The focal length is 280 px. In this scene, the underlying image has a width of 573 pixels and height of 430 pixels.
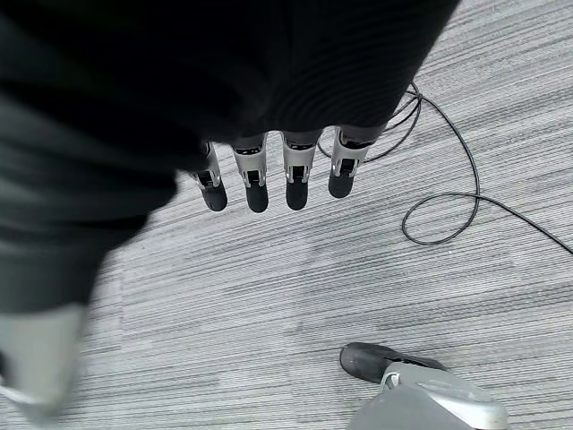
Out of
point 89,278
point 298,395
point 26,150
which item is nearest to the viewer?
point 26,150

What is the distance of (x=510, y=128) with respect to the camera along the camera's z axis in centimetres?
58.0

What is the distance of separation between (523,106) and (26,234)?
814mm

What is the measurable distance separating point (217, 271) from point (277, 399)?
343mm

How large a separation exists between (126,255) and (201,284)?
31.3 cm

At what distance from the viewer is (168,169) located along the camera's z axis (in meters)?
0.085

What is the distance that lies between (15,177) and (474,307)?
2.186 feet

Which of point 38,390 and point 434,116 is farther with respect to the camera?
point 434,116

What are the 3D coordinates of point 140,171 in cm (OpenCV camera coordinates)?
(-4.6, -2.0, 10.0)

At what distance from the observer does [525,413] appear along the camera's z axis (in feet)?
1.565

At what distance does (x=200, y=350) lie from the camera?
2.475 ft

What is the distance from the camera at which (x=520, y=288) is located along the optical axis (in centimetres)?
51.7

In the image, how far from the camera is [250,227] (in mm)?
757

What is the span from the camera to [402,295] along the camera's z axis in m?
0.585

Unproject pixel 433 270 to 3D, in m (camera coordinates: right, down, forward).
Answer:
(0.328, 0.085, 0.574)

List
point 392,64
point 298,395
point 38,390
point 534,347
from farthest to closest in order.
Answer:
point 298,395
point 534,347
point 38,390
point 392,64

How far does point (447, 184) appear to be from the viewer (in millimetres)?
601

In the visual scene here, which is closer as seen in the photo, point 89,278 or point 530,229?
point 89,278

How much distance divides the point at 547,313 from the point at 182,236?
0.842 meters

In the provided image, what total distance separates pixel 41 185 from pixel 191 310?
2.450ft

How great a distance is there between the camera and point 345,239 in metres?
0.651

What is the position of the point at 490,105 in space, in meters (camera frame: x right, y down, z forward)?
(0.467, -0.265, 0.604)

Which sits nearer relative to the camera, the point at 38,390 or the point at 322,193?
the point at 38,390
